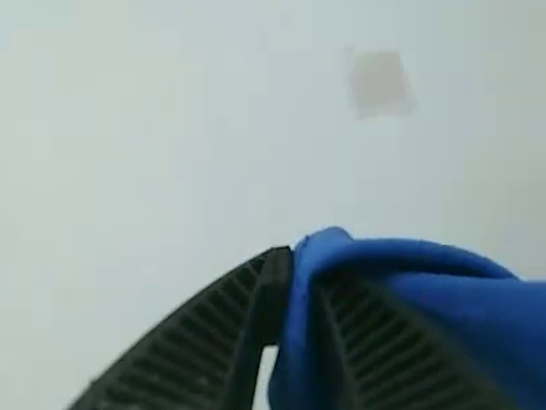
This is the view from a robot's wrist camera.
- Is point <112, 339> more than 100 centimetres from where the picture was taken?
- no
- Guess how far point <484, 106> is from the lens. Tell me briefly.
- Along the camera's viewing axis, point <484, 106> is 60.3 centimetres out.
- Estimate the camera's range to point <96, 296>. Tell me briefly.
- Point <96, 296> appears at a camera distance of 55.3 centimetres.
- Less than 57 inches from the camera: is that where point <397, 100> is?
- yes
